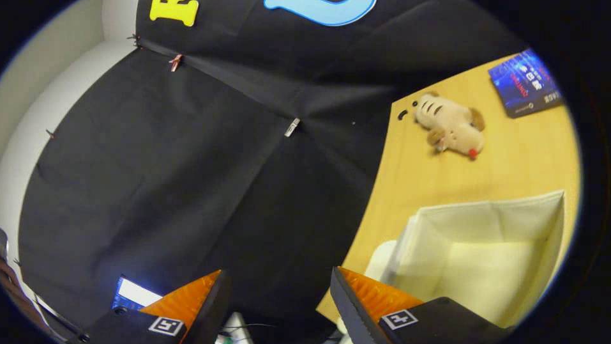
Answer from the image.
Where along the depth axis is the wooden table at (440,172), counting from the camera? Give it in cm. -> 39.5
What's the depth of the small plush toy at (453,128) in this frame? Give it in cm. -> 34.9
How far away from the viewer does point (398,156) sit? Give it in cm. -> 55.8
